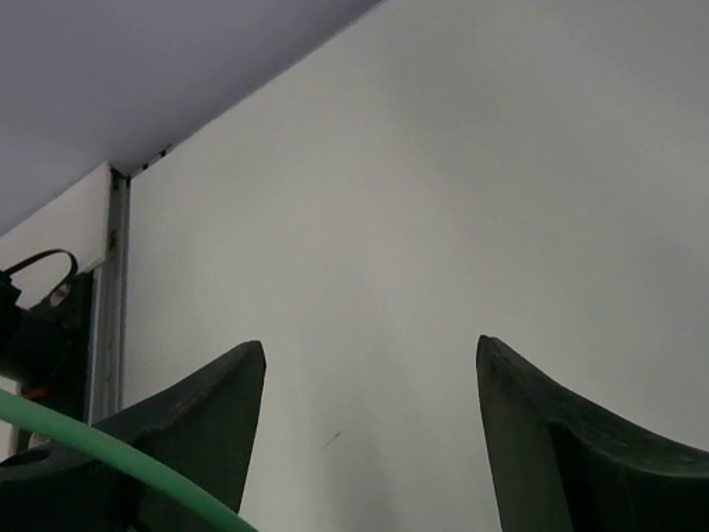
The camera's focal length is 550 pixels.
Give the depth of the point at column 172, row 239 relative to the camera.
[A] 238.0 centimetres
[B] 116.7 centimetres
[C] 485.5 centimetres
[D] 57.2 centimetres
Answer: [D]
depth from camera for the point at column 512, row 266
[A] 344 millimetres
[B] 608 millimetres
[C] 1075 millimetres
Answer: [A]
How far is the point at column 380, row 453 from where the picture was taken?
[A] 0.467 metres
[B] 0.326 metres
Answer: [B]
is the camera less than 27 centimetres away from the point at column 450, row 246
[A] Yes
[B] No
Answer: [B]
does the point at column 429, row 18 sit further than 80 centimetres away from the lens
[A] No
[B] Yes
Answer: [A]
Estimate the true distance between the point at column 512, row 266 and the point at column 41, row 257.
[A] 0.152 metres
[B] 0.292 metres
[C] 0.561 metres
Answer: [C]
